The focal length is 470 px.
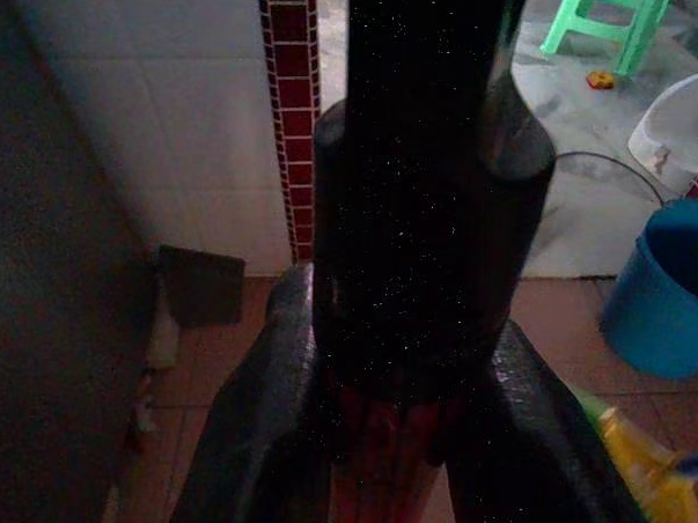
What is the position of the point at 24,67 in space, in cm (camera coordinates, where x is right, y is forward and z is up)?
(-39.0, 57.0, 23.3)

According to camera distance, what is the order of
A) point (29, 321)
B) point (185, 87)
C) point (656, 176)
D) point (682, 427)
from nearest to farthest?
point (29, 321) < point (185, 87) < point (682, 427) < point (656, 176)

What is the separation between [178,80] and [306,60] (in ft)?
0.605

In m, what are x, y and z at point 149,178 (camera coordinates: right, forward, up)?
(-0.339, 0.806, 0.141)

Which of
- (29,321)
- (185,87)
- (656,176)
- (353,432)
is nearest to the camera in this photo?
(353,432)

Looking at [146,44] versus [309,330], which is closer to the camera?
[309,330]

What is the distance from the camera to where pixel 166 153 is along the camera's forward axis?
0.763m

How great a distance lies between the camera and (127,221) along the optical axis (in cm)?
80.7

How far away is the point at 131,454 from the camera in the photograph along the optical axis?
777 mm

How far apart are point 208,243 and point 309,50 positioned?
44.6 centimetres

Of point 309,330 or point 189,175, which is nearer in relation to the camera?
point 309,330

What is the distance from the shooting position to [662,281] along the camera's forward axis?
75.3 cm

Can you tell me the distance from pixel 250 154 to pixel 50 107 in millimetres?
273

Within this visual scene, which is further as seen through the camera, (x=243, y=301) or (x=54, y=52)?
(x=243, y=301)

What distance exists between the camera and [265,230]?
0.888 m

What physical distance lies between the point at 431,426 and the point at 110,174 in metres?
0.862

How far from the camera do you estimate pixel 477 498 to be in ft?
0.204

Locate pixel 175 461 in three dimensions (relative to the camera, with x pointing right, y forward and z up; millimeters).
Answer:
(-286, 776, -329)

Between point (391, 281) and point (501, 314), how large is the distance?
1.6cm

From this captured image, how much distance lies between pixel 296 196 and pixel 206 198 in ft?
0.538

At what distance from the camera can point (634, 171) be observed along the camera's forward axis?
4.113ft

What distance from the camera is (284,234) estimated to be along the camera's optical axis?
2.933 feet

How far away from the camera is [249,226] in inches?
34.73
